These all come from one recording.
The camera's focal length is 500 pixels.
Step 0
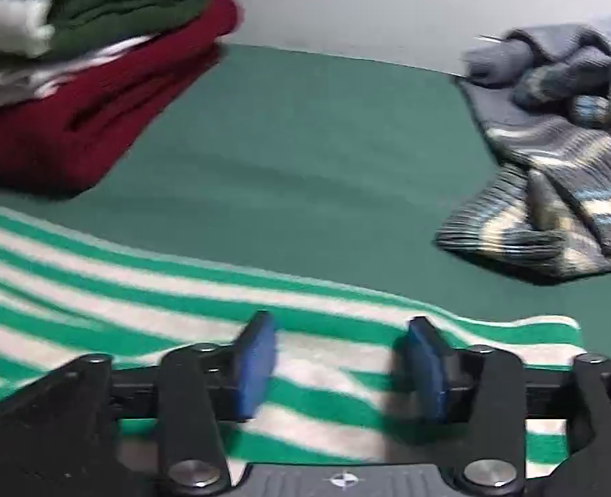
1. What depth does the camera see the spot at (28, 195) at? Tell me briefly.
I'd estimate 9.0 in.
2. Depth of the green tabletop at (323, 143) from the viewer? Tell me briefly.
About 10.8 in.
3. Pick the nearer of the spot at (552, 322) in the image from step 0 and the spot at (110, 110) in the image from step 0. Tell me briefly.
The spot at (552, 322) in the image from step 0 is in front.
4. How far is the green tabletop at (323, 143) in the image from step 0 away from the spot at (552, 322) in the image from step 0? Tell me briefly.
My estimate is 6.2 in.
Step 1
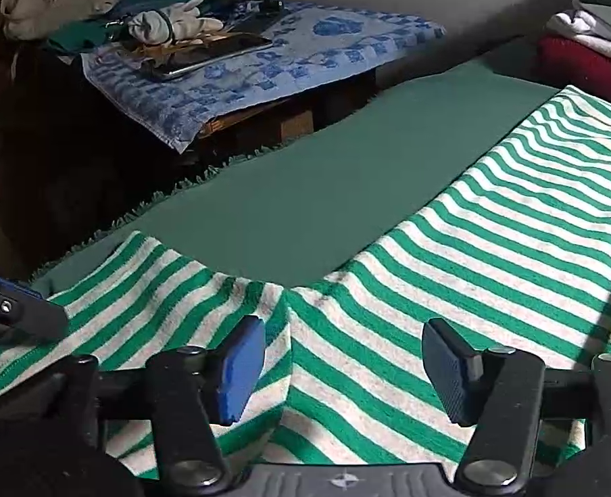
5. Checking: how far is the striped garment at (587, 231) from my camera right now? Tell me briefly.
10.9 in.
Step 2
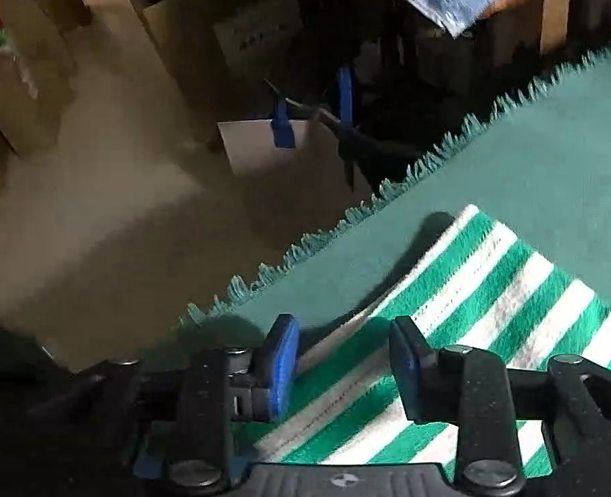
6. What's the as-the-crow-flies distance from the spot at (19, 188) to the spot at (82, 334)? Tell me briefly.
approx 27.8 in
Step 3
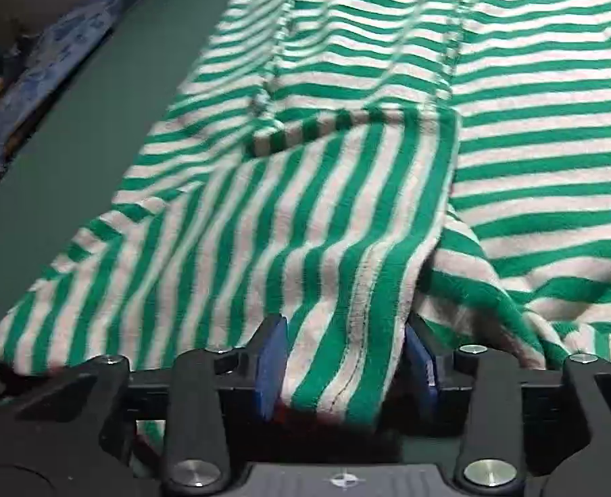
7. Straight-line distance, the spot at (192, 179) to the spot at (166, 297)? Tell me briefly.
3.4 in or so.
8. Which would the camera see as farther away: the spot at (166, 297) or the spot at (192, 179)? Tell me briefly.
It would be the spot at (192, 179).
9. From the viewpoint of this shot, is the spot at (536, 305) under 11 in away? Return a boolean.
True
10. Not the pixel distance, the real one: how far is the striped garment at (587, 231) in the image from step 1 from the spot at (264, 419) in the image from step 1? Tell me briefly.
Just about 8.7 in.
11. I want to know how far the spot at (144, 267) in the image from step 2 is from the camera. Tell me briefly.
Its depth is about 48.6 in.
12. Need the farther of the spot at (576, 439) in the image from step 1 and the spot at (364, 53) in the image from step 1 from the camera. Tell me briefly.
The spot at (364, 53) in the image from step 1 is further away.
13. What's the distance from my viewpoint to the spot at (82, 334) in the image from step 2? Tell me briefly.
I'd estimate 46.2 in.
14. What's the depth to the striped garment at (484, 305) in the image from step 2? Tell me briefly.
The camera is 6.7 in from the striped garment at (484, 305) in the image from step 2.
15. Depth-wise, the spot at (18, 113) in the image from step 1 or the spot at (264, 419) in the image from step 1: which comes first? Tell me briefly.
Closer: the spot at (264, 419) in the image from step 1
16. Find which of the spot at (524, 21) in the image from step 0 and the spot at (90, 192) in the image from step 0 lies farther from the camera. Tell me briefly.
The spot at (524, 21) in the image from step 0.
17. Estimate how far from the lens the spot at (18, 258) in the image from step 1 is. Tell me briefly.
49.9 in, roughly.
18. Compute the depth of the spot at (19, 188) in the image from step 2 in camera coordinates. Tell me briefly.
61.0 in from the camera.
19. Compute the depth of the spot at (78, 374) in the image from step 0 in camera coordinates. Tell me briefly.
That's 3.4 in.
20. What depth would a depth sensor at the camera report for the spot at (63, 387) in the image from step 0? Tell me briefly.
Somewhere near 3.1 in.
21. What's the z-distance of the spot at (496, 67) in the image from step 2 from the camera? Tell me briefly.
Looks like 19.0 in.
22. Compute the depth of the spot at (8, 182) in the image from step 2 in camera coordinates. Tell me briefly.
Approximately 62.6 in.
